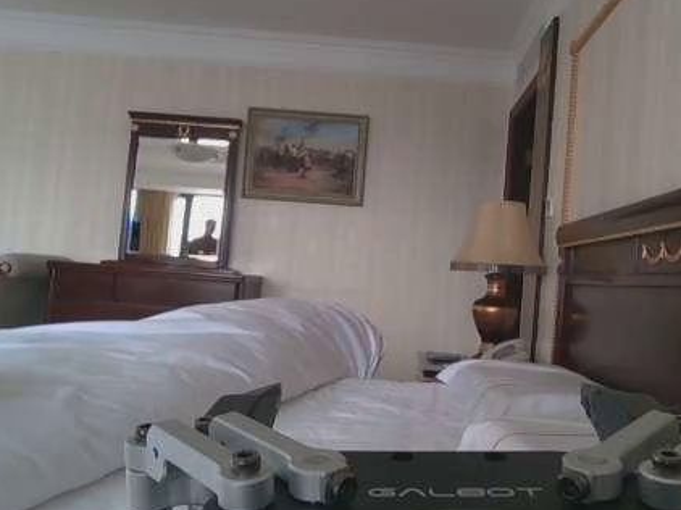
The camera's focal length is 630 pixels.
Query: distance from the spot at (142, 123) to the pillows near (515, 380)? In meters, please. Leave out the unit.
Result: 3.32
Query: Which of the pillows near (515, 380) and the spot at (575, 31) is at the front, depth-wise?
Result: pillows near (515, 380)
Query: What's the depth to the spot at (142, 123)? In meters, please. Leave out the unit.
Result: 4.27
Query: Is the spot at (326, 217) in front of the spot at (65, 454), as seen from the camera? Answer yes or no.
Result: No
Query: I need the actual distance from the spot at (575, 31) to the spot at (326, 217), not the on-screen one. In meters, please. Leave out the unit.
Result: 2.06
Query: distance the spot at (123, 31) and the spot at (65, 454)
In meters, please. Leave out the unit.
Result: 4.01
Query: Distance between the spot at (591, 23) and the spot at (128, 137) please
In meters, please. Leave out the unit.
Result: 3.11
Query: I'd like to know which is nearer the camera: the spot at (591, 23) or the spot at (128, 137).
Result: spot at (591, 23)
